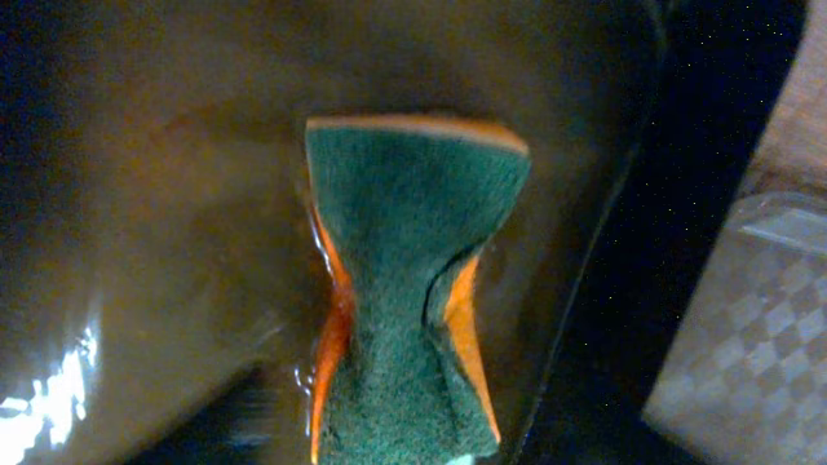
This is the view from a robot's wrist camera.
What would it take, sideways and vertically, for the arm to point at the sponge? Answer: 0.2 centimetres to the right, then 4.3 centimetres up.
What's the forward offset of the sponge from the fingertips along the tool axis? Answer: Around 1.7 centimetres.
